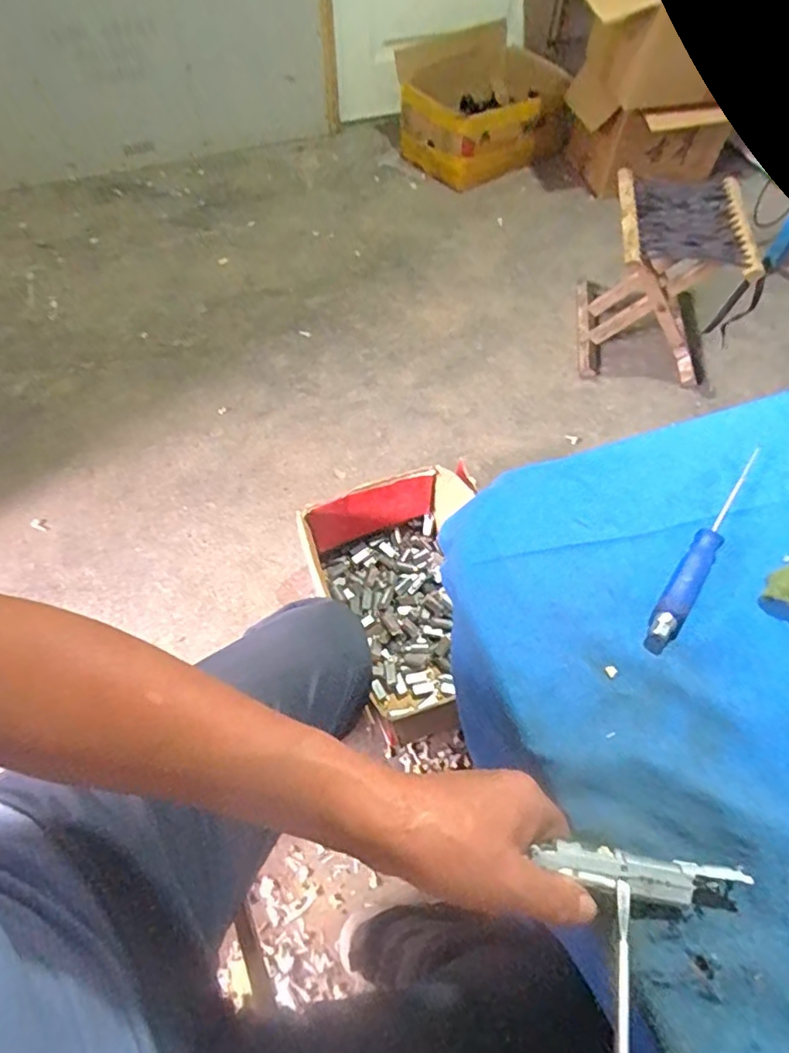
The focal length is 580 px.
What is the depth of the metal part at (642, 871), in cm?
29.8
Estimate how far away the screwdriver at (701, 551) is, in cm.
40.6
